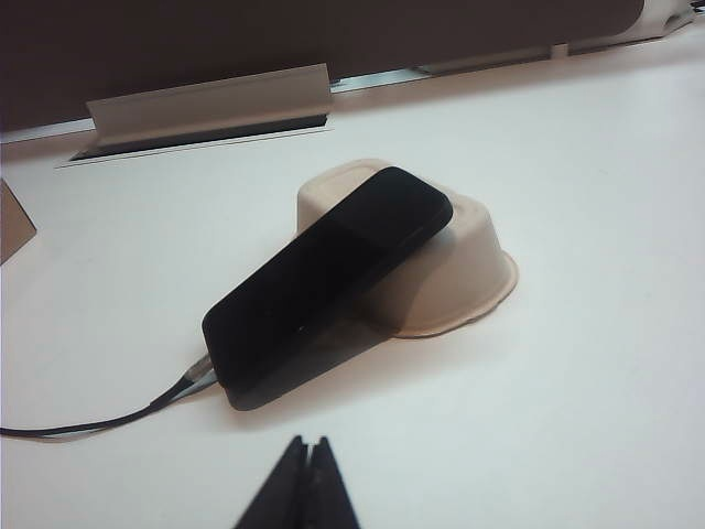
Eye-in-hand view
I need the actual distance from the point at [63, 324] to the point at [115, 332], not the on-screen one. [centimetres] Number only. 5.2
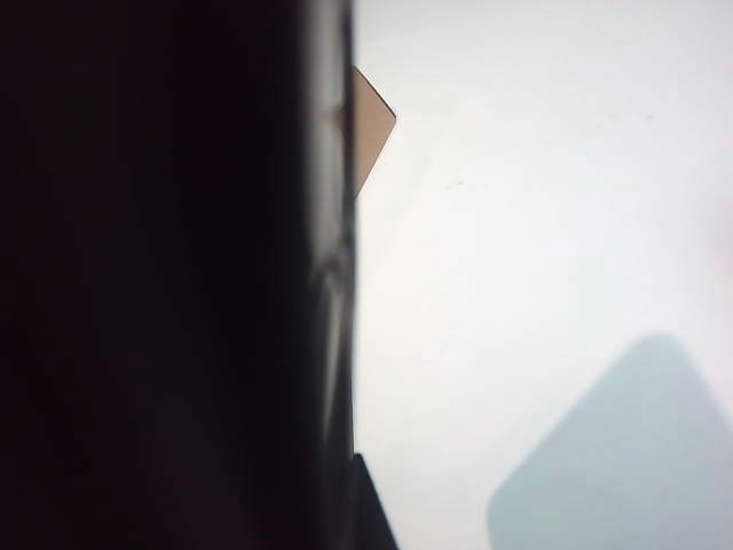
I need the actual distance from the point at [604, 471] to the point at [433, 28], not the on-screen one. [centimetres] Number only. 44.4
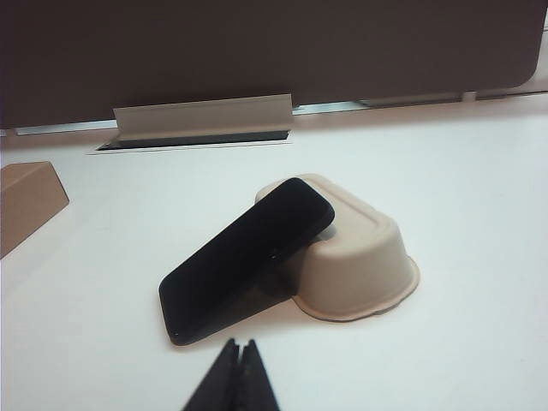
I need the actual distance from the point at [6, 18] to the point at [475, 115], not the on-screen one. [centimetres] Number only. 88.8
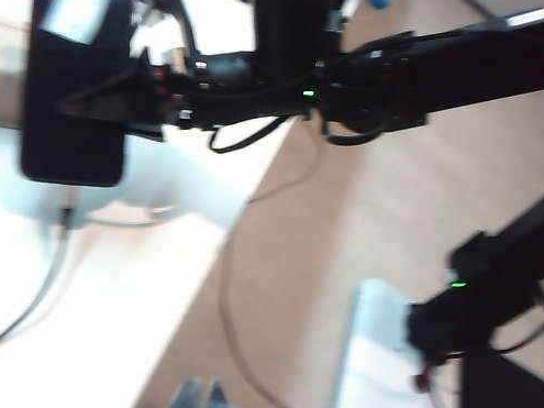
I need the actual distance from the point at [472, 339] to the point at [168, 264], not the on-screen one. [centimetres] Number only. 31.6
